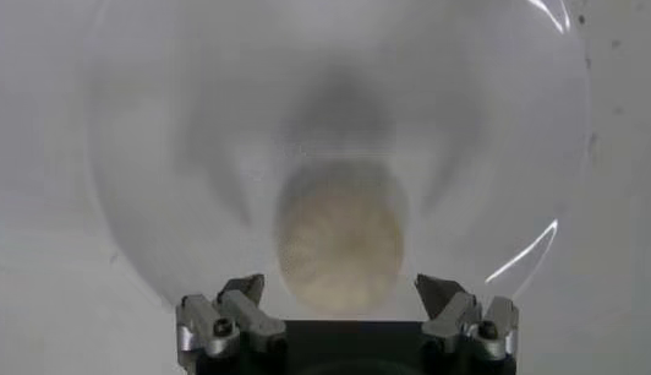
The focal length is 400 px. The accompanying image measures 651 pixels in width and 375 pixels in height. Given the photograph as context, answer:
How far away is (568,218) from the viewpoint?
288mm

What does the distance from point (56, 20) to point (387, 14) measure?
0.206m

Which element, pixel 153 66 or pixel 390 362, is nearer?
pixel 390 362

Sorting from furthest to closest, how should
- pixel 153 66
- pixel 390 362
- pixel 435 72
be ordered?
pixel 435 72, pixel 153 66, pixel 390 362

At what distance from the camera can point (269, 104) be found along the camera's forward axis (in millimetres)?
259

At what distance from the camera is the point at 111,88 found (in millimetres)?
235

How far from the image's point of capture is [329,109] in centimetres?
26.4

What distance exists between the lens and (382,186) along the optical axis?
10.69 inches

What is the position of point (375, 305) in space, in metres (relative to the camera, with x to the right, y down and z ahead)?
(0.034, 0.081, 0.276)

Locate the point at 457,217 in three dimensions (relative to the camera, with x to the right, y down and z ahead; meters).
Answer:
(0.091, 0.021, 0.279)

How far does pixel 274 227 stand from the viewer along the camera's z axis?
10.43 inches

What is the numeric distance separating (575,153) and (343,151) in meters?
0.163

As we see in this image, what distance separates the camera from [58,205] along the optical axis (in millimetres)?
251

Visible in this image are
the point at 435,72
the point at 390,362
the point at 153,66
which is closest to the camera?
the point at 390,362

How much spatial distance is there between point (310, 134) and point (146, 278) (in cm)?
13.7

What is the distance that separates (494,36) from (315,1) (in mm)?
120

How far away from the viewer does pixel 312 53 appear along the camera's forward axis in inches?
10.19

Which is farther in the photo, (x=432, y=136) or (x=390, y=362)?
(x=432, y=136)

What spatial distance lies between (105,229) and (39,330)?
0.078 m

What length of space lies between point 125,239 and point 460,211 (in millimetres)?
220

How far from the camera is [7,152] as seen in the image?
0.802 feet

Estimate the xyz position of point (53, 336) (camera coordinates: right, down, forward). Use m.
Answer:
(-0.177, 0.096, 0.256)

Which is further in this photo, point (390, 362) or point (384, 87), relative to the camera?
point (384, 87)
